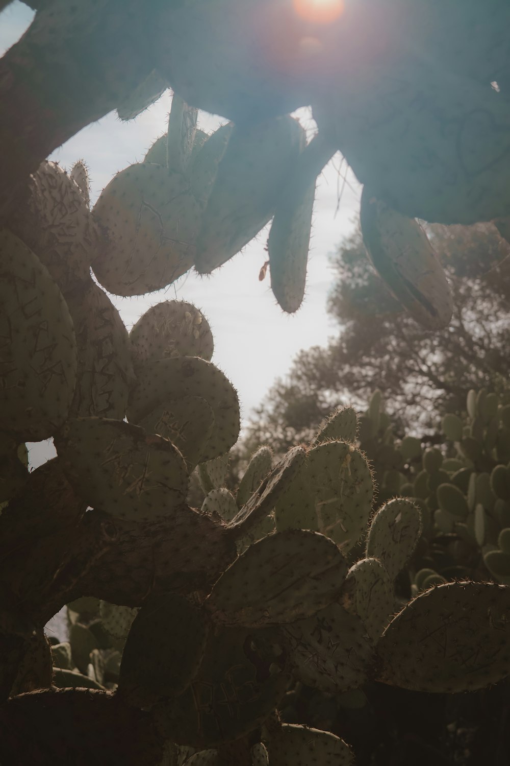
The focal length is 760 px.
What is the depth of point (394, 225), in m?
1.283
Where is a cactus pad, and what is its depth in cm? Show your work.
Pixel: (279, 580)
Endpoints: (209, 609), (341, 555)
Span in the image = √((341 - 209)² + (609 - 555)²) = 143 px
Actual span ≈ 27.0 cm
Distance from the camera = focal length × actual span / span in the image = 760 × 27.0 / 143 = 143.5 cm
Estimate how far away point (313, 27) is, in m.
1.148
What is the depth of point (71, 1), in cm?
118.0
